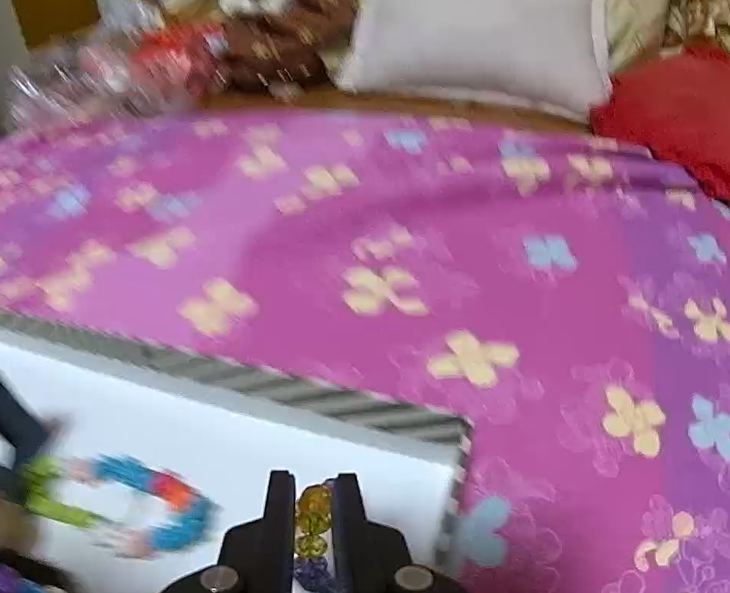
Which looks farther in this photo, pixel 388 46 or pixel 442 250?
pixel 388 46

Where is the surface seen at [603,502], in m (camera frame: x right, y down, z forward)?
(0.105, 0.082, 0.169)

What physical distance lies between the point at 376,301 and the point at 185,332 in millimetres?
111

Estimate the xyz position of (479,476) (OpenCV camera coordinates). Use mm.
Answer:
(49, 73, 183)

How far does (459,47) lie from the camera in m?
0.610

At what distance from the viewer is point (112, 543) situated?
0.515ft

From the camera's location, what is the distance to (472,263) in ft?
0.950

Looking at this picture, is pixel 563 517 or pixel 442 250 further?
pixel 442 250

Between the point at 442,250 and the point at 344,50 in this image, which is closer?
the point at 442,250

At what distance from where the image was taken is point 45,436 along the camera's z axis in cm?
18.8

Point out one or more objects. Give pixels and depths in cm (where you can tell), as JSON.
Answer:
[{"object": "bed", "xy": [557, 300], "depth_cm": 26.4}, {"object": "amber bead bracelet", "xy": [312, 520]}]

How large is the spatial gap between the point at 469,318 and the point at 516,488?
0.101 metres

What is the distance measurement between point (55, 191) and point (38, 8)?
987mm

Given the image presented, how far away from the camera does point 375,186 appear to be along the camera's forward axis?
350 millimetres

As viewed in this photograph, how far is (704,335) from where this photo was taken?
239 mm

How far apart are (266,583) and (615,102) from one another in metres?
0.674

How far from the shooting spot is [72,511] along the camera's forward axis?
159 mm

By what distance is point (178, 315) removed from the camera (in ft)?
0.873
